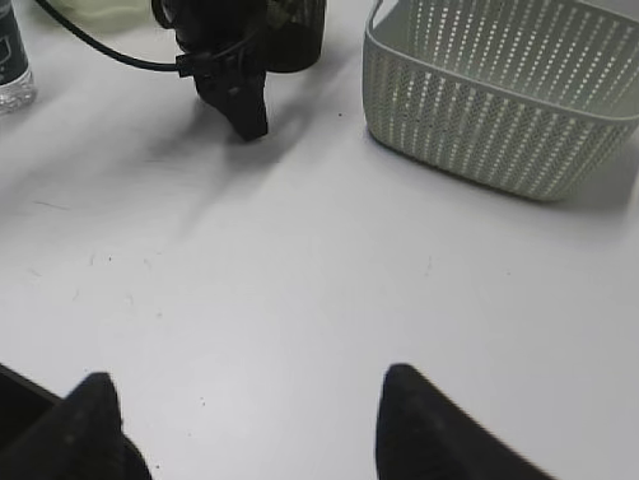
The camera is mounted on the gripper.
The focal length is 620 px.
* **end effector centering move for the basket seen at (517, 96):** Right by 179 mm / up by 13 mm.
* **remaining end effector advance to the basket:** 320 mm.
